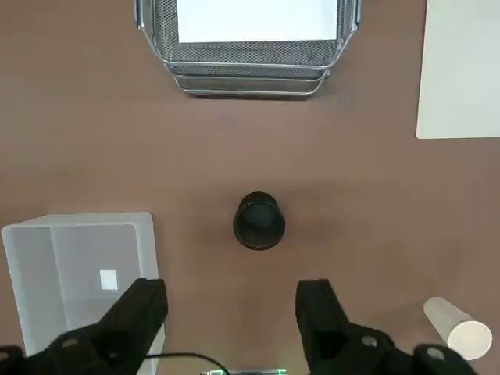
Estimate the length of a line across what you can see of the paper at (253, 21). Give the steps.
Real span: about 21.0 cm
Opposite edges: (178, 21), (336, 21)
Span in pixels = 336 - 178 = 158 px
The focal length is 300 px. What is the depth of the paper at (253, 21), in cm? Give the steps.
Depth = focal length * real span / span in pixels = 300 * 21.0 / 158 = 39.9 cm
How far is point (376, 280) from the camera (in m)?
0.65
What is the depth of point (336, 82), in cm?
56.7
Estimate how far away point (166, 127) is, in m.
0.59
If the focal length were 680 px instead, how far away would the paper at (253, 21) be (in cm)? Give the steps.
Depth = focal length * real span / span in pixels = 680 * 21.0 / 158 = 90.4 cm
